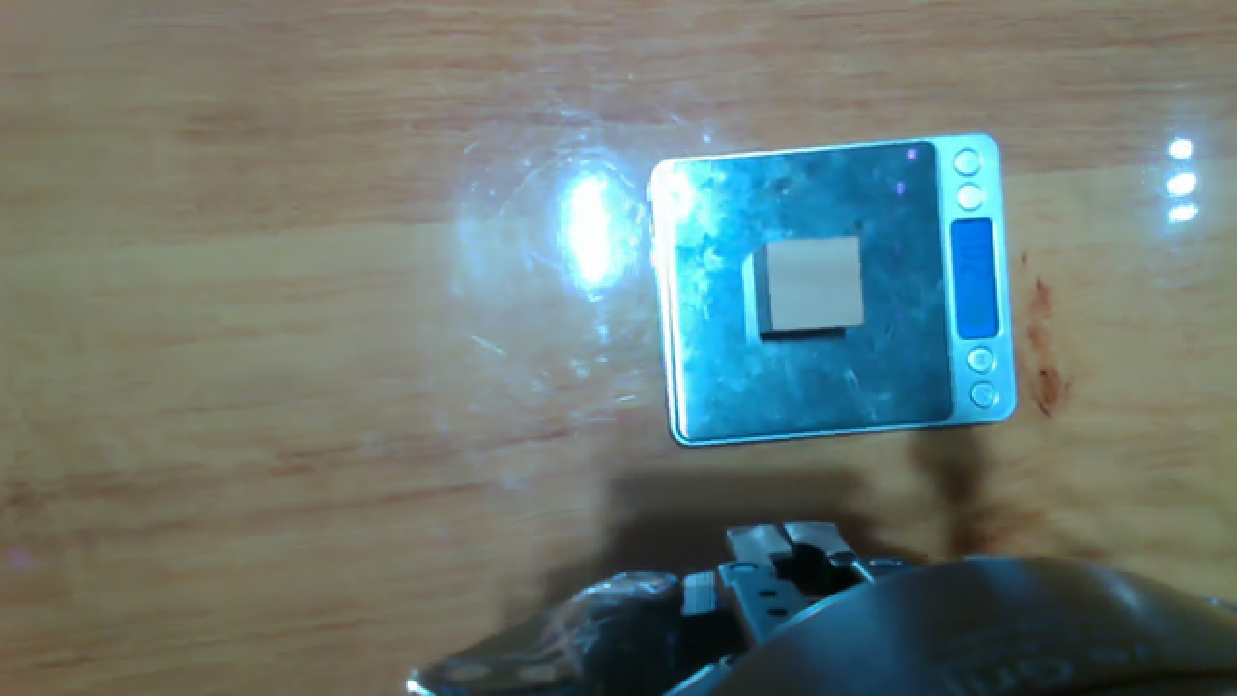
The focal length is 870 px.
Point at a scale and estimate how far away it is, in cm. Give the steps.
Location: (793, 221)
Edges: (662, 302), (1005, 276)
Span in pixels = sqrt((1005 - 662)^2 + (302 - 276)^2) = 344 px
Actual span ≈ 12.7 cm
Distance from the camera = focal length * actual span / span in pixels = 870 * 12.7 / 344 = 32.1 cm
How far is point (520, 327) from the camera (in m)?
0.330
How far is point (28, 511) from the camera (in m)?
0.322
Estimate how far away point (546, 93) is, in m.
0.330
